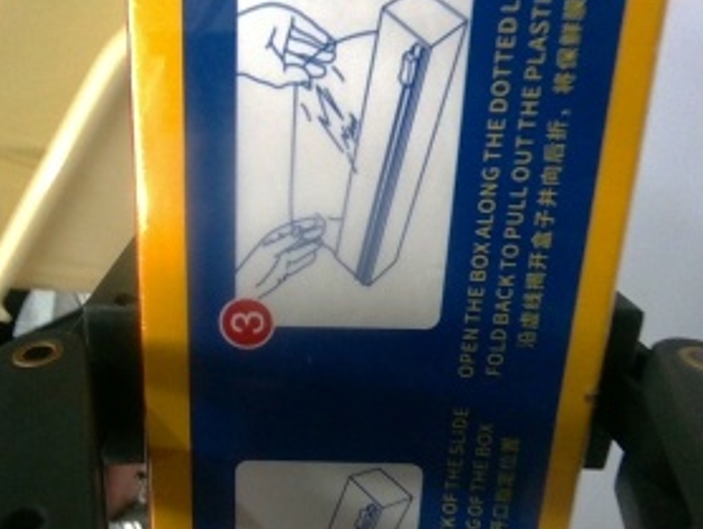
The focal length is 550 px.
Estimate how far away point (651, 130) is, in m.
0.224
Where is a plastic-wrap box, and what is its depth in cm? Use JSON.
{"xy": [403, 241], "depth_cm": 6.2}
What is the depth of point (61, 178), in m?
0.230
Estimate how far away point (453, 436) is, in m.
0.070
